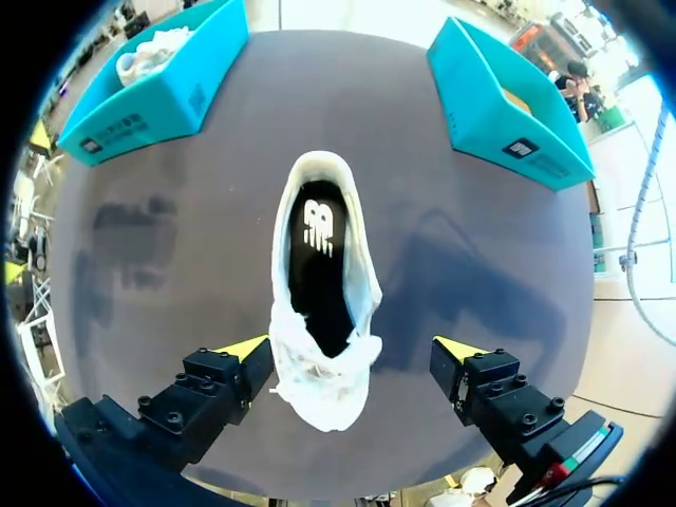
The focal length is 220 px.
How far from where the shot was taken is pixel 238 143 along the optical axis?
251 mm

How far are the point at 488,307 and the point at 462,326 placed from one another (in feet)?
0.20

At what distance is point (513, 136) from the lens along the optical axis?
23.4 cm

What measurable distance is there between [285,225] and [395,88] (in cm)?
32.7

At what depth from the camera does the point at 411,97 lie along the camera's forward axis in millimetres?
305

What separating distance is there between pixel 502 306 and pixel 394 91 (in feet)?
1.35

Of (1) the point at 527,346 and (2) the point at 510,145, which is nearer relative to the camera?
(2) the point at 510,145

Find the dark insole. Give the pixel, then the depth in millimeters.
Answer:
[318, 265], 227 millimeters

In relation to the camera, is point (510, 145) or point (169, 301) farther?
point (510, 145)

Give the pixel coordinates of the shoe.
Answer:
(322, 286)

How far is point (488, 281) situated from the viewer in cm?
30.2

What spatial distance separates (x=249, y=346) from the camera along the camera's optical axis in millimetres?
88

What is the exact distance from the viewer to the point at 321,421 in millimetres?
189

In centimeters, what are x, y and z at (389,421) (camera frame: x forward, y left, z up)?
(25.9, -5.3, -23.7)

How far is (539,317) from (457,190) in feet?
1.03

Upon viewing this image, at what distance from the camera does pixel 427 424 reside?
0.27m

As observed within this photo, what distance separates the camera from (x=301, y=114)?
0.883ft

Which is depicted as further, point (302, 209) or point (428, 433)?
point (428, 433)

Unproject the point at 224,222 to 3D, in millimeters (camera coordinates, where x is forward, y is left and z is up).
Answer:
(243, 160, 47)
